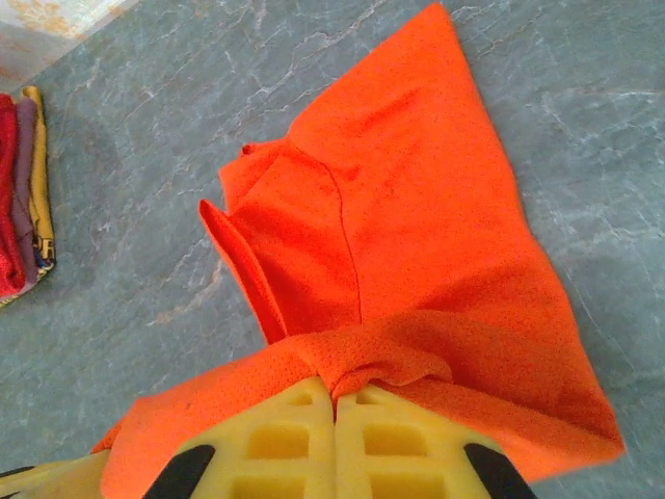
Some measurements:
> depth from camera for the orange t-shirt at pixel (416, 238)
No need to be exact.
22 centimeters.
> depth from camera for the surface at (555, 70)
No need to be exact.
20 centimeters.
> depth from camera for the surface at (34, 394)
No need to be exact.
46 centimeters.
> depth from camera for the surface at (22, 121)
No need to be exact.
46 centimeters.
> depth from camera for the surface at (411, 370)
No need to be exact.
10 centimeters.
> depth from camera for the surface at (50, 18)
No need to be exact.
43 centimeters.
